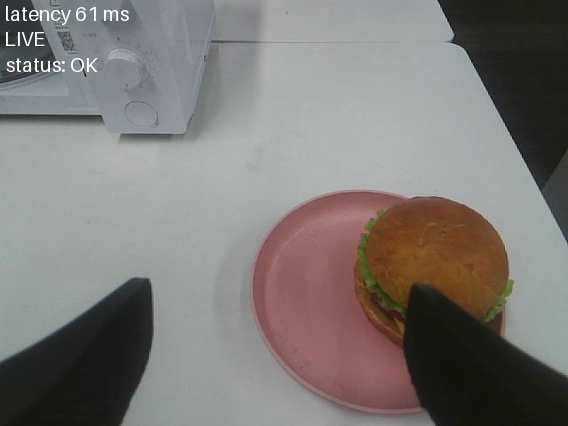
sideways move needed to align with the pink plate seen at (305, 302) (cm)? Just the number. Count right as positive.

2.4

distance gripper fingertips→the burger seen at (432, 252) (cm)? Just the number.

21.4

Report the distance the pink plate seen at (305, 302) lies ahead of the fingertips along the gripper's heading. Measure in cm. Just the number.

22.6

